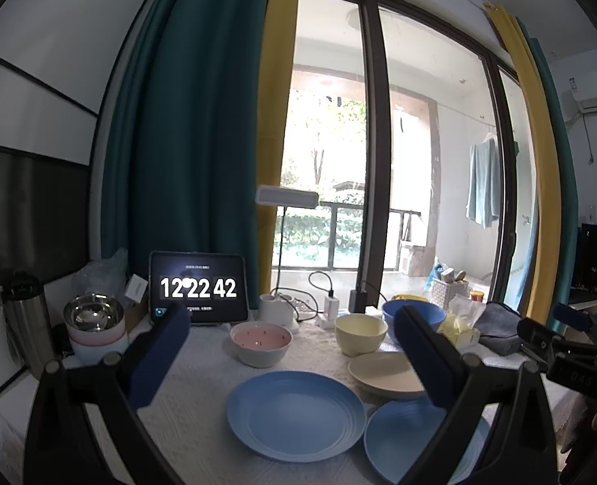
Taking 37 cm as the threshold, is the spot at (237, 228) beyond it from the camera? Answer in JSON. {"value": true}
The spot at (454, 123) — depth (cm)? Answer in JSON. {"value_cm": 203.8}
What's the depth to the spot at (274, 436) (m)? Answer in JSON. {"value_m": 0.251}
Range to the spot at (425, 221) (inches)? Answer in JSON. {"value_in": 91.0}
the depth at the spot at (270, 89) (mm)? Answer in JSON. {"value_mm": 558}
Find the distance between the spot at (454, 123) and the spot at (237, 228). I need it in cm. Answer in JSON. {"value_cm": 263.6}
